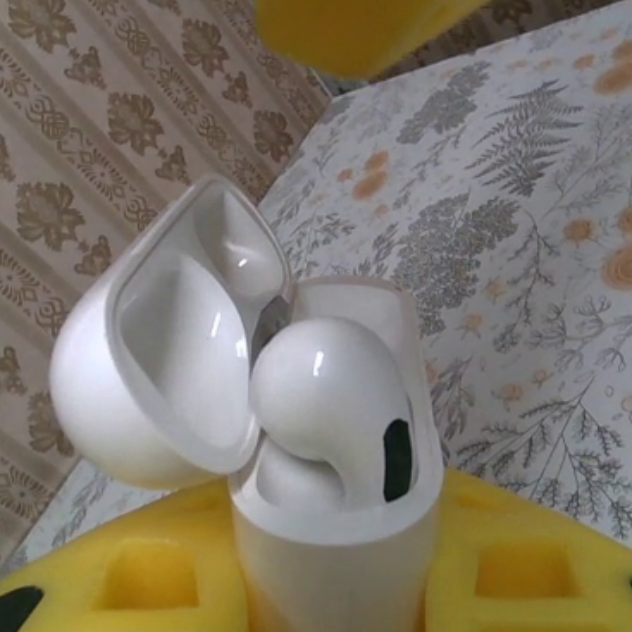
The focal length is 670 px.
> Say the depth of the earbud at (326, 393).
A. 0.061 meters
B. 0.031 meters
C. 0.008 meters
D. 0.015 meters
A
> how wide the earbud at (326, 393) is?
0.018 meters.
